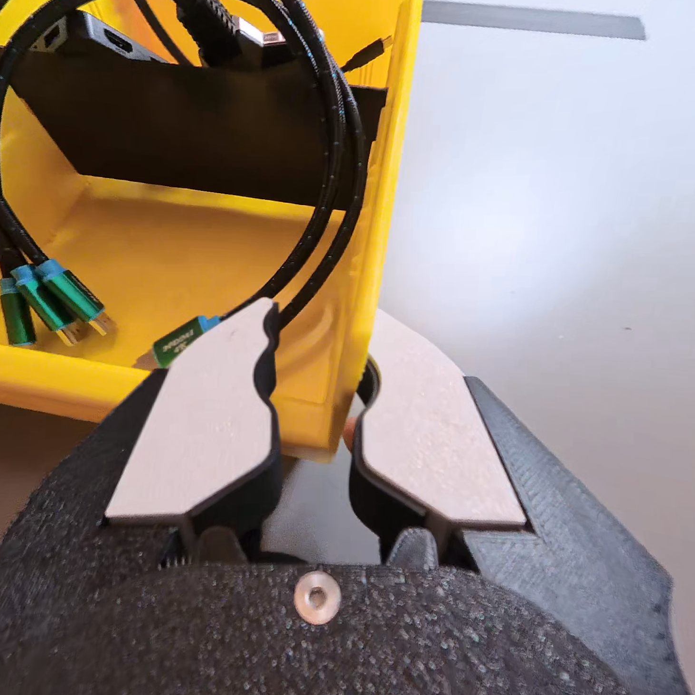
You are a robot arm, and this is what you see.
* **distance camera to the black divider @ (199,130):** 18.5 cm
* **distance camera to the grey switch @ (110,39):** 15.9 cm
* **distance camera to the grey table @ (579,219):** 25.0 cm
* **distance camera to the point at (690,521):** 17.6 cm
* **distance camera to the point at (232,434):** 7.6 cm
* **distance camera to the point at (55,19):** 14.8 cm
